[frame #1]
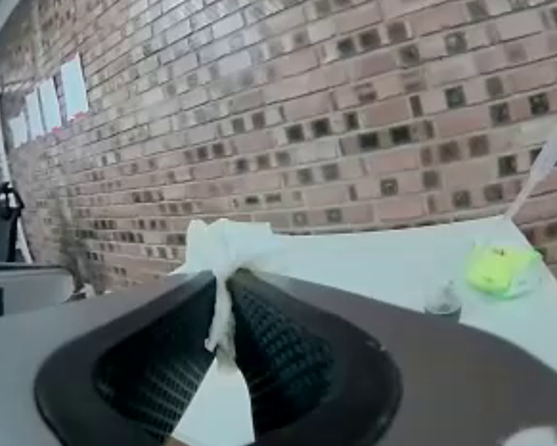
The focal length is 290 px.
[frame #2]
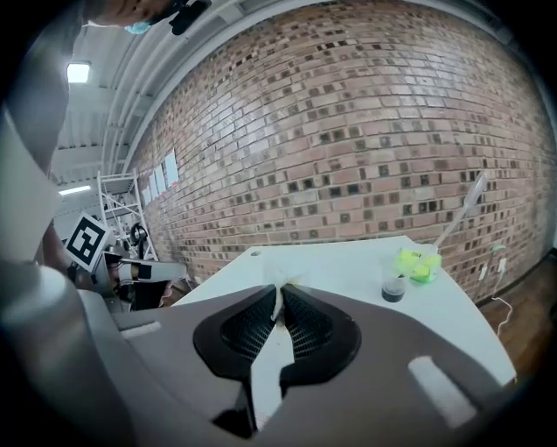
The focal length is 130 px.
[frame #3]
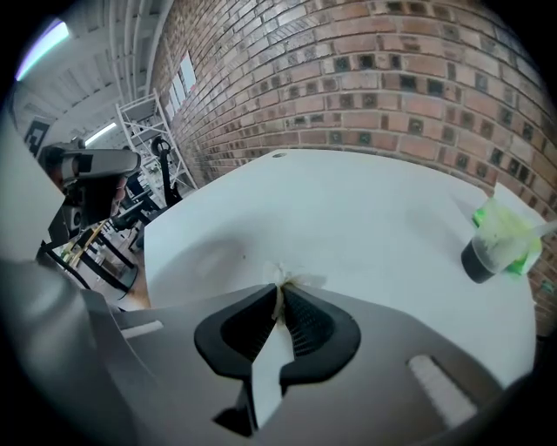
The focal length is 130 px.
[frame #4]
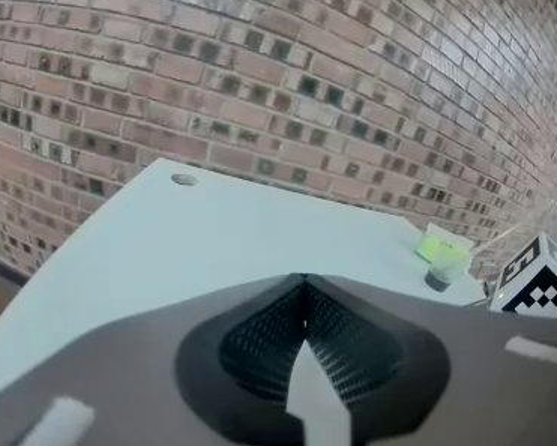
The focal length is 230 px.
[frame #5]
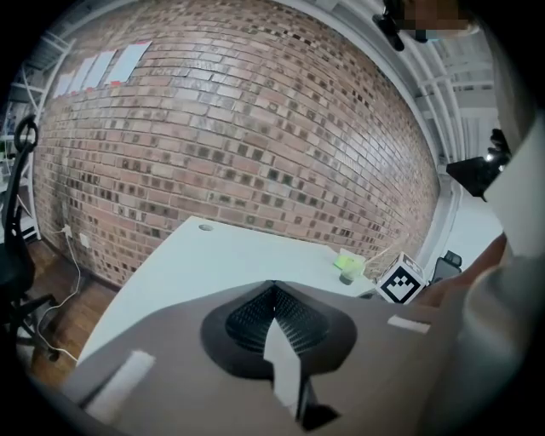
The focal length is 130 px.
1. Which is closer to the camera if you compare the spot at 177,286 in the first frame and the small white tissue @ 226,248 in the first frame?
the spot at 177,286 in the first frame
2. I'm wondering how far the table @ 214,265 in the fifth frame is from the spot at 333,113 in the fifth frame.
89.5 cm
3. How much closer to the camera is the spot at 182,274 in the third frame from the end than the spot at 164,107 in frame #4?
32.9 cm
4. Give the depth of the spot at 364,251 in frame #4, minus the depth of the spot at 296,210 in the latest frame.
-20.6 cm
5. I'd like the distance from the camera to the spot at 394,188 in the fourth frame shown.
69.5 cm
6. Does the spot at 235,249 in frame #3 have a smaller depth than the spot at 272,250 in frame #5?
yep
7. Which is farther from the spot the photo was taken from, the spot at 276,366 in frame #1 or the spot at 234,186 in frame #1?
the spot at 234,186 in frame #1
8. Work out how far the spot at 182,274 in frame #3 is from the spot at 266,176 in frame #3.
28.2 cm
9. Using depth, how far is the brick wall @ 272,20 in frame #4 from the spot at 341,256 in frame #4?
55.4 cm
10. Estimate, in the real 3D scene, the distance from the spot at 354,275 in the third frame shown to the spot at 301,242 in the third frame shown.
7.0 cm
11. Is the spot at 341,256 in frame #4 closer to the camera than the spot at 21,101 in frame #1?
yep
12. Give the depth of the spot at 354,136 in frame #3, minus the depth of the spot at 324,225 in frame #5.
-39.4 cm
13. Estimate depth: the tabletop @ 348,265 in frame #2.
39.0 cm
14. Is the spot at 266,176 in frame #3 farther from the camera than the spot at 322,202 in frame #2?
nope
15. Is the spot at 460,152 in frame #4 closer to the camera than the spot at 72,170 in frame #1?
yep
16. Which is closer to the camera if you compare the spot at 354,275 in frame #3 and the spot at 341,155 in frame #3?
the spot at 354,275 in frame #3
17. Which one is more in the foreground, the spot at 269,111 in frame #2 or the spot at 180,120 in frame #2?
the spot at 269,111 in frame #2
